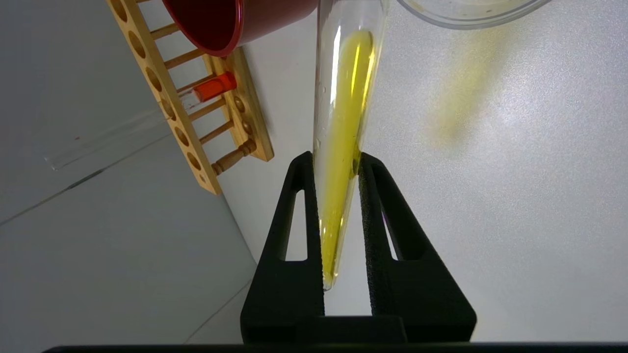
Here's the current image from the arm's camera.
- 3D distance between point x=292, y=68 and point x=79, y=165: 14.3 inches
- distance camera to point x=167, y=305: 24.3 inches
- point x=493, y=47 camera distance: 6.3 inches
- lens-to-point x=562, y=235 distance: 7.5 inches
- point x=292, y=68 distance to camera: 11.0 inches
